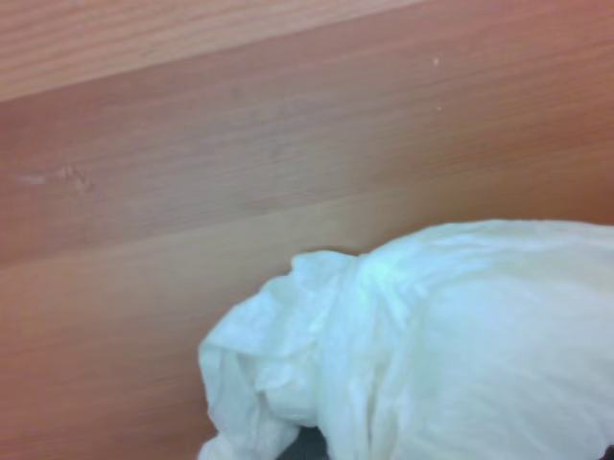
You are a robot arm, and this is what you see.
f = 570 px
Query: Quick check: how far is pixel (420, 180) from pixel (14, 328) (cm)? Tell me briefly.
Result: That's roughly 13.0 cm.
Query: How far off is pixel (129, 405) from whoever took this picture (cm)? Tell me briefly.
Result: 17.5 cm.
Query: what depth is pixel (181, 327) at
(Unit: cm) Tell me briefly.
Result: 17.3 cm or so.
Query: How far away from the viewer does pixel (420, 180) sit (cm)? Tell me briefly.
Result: 16.6 cm, roughly.
